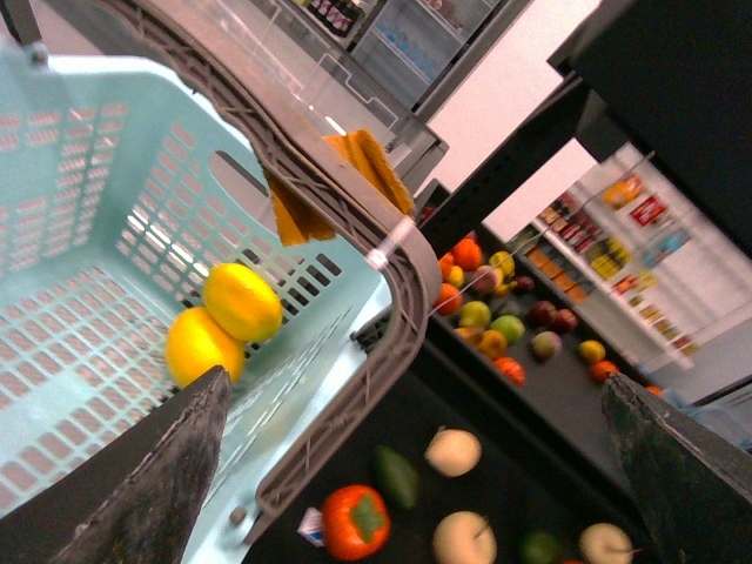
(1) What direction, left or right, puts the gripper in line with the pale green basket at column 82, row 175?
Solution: Compared with the jaws, the pale green basket at column 82, row 175 is off to the left.
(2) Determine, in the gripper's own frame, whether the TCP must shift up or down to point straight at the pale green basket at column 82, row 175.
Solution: To aim directly at the pale green basket at column 82, row 175, the end effector must shift, in its own frame, down.
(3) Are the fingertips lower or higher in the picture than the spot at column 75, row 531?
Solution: In the picture, the fingertips appear higher than the spot at column 75, row 531.
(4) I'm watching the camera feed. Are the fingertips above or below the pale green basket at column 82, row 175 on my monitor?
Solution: The fingertips appear below the pale green basket at column 82, row 175 in the picture.
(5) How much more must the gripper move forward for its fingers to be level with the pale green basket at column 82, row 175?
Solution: In the gripper's forward direction, the gap from the tips to the pale green basket at column 82, row 175 measures 29.2 cm.
